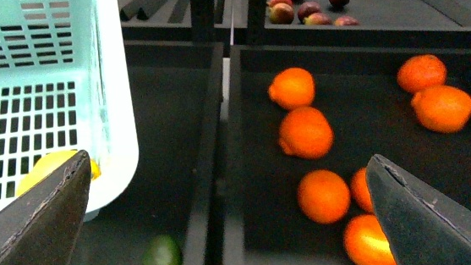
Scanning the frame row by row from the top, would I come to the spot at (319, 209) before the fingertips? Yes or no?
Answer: No.
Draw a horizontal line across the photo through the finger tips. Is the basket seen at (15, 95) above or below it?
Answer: Above.
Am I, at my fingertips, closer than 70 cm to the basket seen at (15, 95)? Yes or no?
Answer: Yes.
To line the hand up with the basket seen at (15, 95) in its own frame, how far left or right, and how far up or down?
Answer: 25.3 cm to the left; 15.7 cm down.
